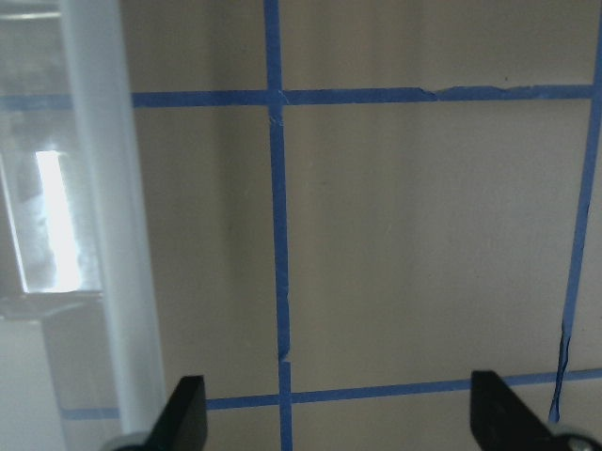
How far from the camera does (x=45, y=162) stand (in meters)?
0.297

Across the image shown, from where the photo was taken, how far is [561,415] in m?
0.389

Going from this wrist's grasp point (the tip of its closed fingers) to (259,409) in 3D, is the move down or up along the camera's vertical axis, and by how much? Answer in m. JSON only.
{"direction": "down", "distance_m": 0.094}

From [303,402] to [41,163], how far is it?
0.267 metres

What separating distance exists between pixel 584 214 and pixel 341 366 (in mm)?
227

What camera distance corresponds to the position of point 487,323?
1.177ft

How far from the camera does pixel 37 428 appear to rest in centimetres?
34.6

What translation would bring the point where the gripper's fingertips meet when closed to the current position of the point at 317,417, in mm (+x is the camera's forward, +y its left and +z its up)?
(207, 0, -104)

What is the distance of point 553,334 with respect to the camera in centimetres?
36.7

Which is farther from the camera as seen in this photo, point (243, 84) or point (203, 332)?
point (203, 332)

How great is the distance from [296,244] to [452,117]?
0.146m

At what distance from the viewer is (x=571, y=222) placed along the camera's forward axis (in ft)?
1.124

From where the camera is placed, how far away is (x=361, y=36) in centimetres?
29.5

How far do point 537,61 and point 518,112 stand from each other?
1.44 inches

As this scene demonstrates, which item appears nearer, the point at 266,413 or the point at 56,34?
the point at 56,34

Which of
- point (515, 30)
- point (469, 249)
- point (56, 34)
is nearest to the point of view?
point (56, 34)

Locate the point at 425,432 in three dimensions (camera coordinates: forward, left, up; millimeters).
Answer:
(380, -107, -180)

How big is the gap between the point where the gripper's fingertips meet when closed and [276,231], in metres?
0.175

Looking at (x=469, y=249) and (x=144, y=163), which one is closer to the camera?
(x=144, y=163)

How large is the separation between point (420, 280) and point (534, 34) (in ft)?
0.637

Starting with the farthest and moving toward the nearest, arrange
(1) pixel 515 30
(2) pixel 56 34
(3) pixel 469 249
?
1. (3) pixel 469 249
2. (1) pixel 515 30
3. (2) pixel 56 34

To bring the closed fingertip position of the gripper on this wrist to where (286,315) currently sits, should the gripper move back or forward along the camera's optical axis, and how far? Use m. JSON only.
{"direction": "forward", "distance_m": 0.181}

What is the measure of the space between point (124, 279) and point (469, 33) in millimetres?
301

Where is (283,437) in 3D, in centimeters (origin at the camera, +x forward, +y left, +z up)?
(36.9, 1.6, -17.9)

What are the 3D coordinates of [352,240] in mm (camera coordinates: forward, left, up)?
(330, -37, -11)

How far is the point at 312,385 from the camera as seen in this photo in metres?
0.358

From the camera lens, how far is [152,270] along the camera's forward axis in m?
0.322
